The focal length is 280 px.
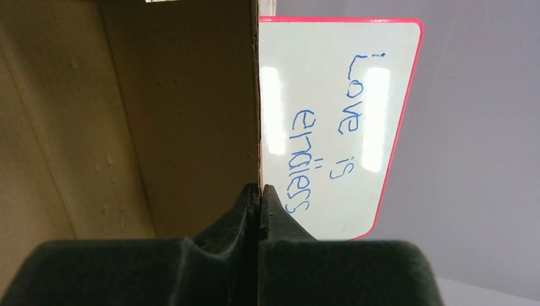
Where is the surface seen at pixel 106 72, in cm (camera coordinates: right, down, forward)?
(-9.8, -4.8, 16.2)

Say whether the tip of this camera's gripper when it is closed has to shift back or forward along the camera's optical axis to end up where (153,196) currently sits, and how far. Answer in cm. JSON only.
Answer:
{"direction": "forward", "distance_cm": 5.0}

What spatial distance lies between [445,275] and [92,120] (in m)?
0.848

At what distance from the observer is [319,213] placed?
49.2 cm

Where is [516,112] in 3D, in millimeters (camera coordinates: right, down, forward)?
(433, -74, 483)

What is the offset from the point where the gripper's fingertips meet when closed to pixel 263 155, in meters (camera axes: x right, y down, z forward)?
(-0.006, -0.017, 0.237)

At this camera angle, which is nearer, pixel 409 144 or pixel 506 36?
pixel 506 36

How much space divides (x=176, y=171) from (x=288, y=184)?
0.862 ft

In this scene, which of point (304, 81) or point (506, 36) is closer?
point (304, 81)

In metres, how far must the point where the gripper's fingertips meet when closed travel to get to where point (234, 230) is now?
0.067

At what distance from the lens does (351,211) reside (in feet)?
1.737

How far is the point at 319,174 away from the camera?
0.450 metres

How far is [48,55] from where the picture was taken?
0.136 m

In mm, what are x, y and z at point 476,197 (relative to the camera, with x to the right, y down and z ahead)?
(436, 92, 582)

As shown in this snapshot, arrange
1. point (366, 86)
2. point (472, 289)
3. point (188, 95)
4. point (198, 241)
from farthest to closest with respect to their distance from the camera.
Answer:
point (472, 289), point (366, 86), point (188, 95), point (198, 241)

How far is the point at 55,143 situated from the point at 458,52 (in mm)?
568

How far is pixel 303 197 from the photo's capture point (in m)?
0.459

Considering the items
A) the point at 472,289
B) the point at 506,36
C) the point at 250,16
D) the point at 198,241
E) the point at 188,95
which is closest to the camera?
the point at 198,241

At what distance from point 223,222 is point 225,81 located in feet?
0.295

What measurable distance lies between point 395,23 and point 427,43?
142 millimetres

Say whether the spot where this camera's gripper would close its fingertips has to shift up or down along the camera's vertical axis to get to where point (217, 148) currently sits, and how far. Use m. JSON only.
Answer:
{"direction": "up", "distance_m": 0.023}

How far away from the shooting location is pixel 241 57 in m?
0.145

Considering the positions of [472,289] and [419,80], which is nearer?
[419,80]

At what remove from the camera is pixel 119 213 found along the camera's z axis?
0.185 m

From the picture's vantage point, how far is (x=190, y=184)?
18.6cm

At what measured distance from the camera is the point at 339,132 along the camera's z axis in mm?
427

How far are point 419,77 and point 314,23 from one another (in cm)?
28.2
